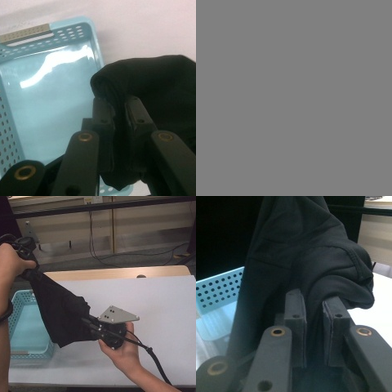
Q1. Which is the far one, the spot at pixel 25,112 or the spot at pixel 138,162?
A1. the spot at pixel 25,112

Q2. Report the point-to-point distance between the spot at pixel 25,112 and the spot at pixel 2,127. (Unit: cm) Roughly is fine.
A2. 5 centimetres

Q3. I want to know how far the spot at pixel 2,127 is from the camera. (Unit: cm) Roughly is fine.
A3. 32 centimetres

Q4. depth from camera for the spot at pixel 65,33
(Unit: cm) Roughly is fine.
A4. 29 centimetres

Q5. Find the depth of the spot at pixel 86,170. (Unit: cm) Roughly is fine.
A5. 5 centimetres

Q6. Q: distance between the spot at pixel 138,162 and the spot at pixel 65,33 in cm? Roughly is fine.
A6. 26 centimetres

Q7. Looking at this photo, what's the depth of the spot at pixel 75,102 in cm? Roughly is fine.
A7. 36 centimetres

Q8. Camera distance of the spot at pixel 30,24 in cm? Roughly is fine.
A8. 34 centimetres

